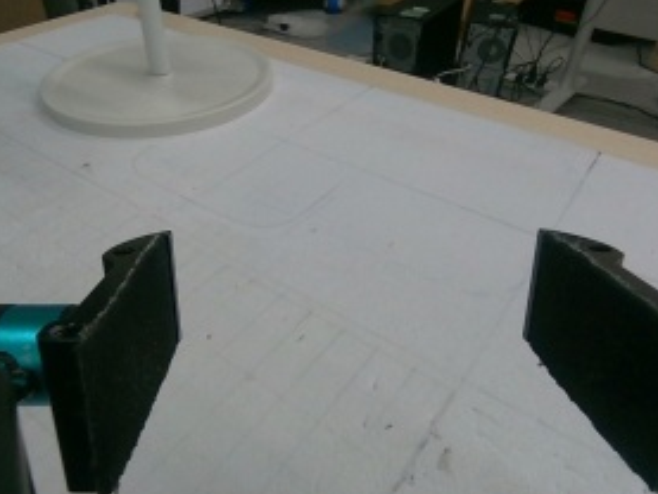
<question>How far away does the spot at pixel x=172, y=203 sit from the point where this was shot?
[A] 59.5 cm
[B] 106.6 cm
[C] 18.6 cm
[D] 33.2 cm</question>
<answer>D</answer>
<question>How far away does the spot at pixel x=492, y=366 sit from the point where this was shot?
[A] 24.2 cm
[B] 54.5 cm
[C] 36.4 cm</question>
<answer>A</answer>
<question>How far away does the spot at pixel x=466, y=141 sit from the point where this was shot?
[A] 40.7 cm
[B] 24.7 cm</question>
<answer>A</answer>
